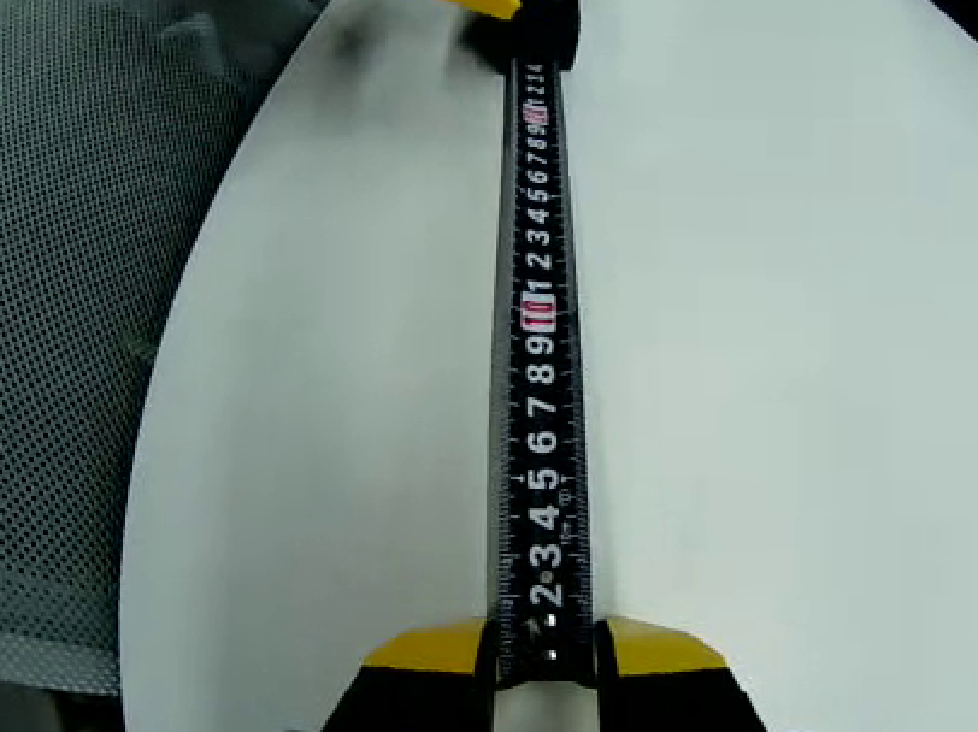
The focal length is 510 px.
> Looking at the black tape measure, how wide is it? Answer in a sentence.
Edge to edge, the black tape measure spans 0.9 inches.
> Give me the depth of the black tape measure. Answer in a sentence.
The camera is separated from the black tape measure by 5.4 inches.
